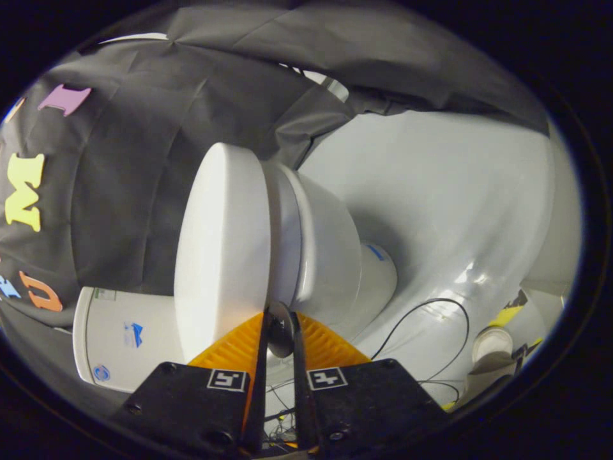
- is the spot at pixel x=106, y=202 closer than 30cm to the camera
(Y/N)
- N
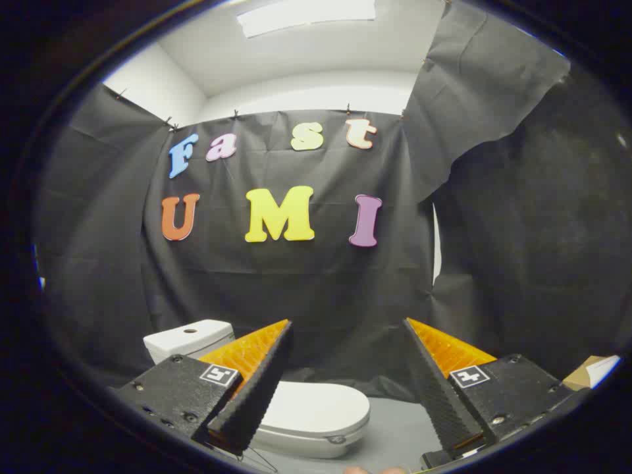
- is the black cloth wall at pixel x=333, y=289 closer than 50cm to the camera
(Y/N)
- N
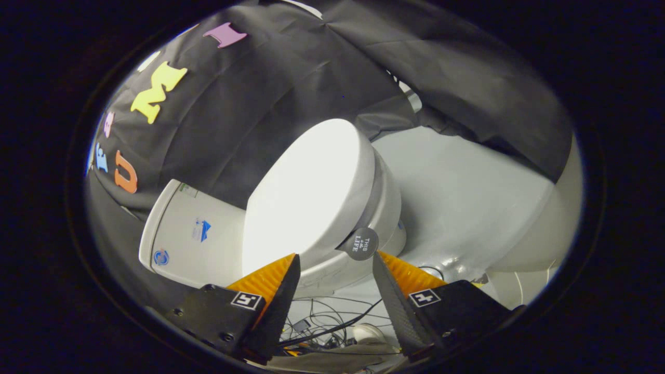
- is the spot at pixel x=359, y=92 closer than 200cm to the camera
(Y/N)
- Y
